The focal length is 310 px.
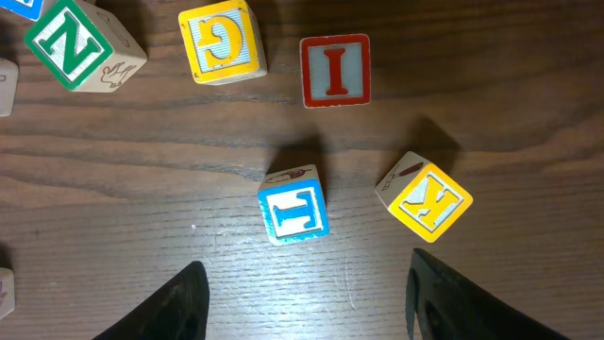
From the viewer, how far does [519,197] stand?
17.7 centimetres

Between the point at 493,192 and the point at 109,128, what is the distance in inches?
8.76

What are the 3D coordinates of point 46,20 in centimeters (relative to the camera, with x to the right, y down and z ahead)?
(-10.8, -6.3, 12.9)

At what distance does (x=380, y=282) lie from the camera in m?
0.19

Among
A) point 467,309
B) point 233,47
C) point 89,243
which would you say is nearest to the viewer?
point 467,309

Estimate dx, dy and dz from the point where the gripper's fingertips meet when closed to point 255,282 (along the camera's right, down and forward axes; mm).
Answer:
(-27, 37, 97)

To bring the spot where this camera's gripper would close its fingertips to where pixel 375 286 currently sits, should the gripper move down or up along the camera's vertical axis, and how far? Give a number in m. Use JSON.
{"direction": "down", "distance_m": 0.039}

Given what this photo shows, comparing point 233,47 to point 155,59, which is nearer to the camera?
point 233,47

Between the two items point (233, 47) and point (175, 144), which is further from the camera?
point (175, 144)

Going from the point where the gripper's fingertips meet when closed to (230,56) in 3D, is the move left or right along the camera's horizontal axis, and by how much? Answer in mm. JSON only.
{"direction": "left", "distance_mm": 29}

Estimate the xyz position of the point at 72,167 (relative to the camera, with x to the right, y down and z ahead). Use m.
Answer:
(-0.132, -0.001, 0.176)

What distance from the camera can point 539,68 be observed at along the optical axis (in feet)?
0.53

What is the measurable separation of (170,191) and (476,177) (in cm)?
17.7

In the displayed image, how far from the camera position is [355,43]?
13.1 cm

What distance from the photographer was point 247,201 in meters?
0.18

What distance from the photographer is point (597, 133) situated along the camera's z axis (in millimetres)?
168

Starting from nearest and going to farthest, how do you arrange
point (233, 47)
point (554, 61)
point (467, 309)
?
1. point (467, 309)
2. point (233, 47)
3. point (554, 61)

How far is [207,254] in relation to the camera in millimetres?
188

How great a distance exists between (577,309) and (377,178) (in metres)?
0.16

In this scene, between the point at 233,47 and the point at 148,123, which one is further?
the point at 148,123

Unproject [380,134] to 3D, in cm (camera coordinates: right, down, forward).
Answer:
(4.5, -1.9, 17.0)

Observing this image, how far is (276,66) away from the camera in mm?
162

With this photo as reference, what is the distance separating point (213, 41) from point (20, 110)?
127 millimetres

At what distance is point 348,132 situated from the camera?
0.17m

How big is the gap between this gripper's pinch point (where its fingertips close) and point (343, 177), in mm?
90

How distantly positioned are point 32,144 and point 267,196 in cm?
14.3

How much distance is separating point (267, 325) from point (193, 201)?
95mm
